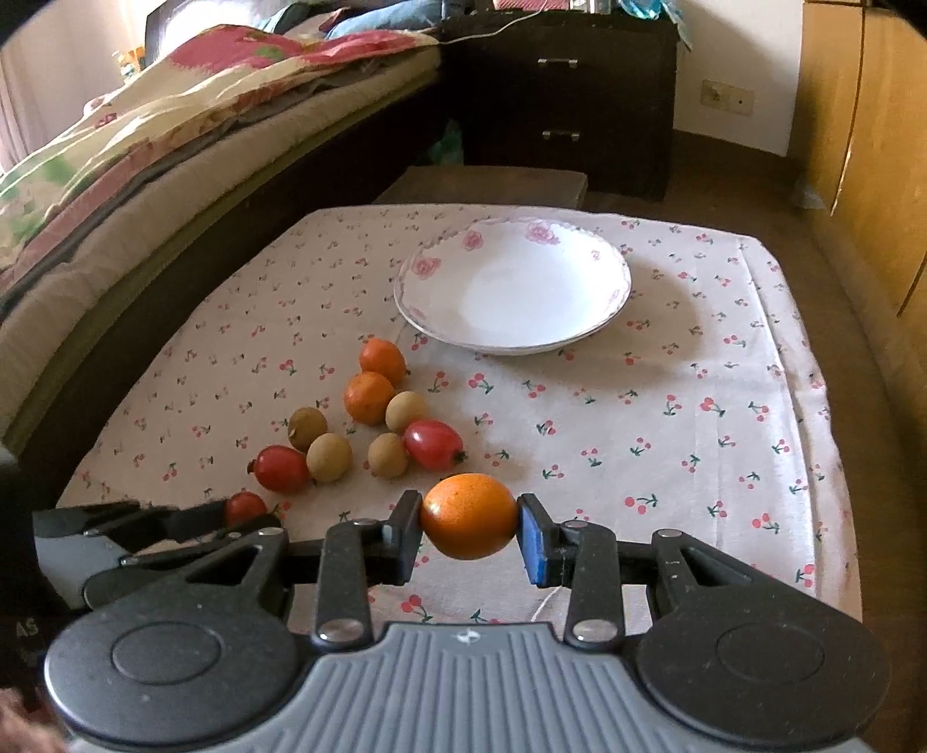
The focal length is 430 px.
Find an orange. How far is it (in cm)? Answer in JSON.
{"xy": [468, 516], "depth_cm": 12.3}
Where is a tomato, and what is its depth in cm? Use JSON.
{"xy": [429, 440], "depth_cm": 24.7}
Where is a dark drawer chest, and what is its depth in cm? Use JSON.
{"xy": [565, 90], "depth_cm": 81.0}
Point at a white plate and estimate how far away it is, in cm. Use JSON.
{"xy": [522, 286], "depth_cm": 35.6}
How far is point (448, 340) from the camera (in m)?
0.278
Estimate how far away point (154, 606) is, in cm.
5.1
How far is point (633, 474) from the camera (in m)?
0.240
